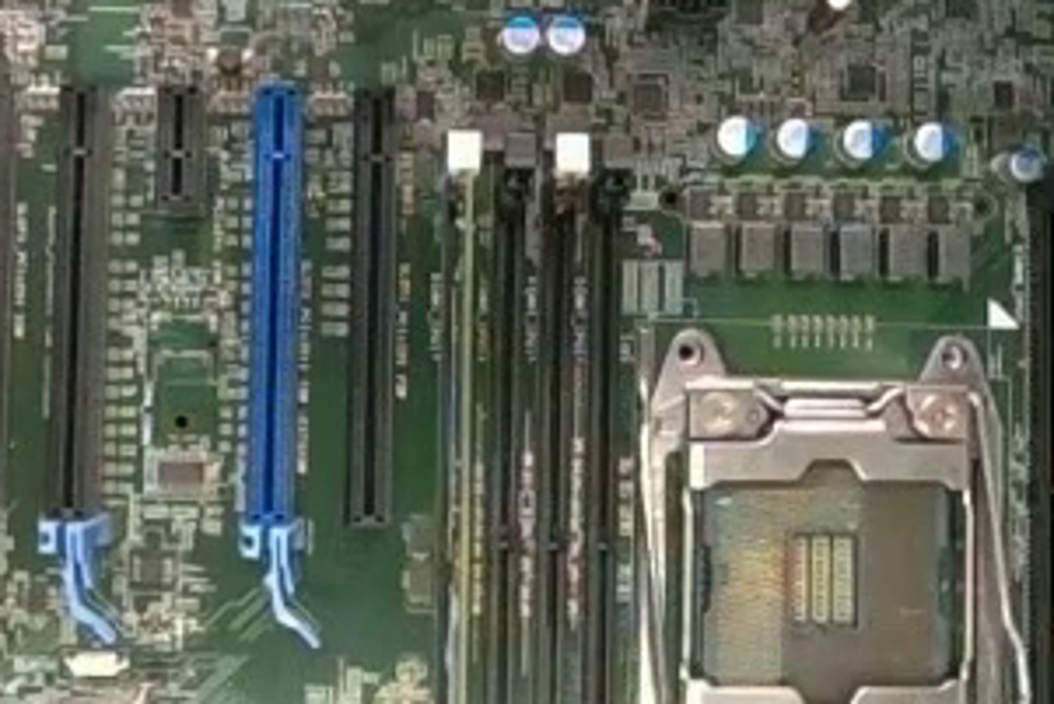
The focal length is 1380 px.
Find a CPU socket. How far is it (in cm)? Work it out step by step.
Pixel: (824, 600)
Opposite edges: (638, 574), (1006, 584)
Size in the image = √((1006 − 638)² + (584 − 574)²) = 368 px
Actual size ≈ 7.8 cm
Distance from the camera = focal length × actual size ÷ size in the image = 1380 × 7.8 ÷ 368 = 29.2 cm
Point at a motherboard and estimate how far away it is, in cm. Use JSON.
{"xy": [460, 337], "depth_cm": 29.2}
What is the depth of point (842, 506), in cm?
28.9
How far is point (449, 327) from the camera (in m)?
0.293
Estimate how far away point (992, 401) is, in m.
0.292
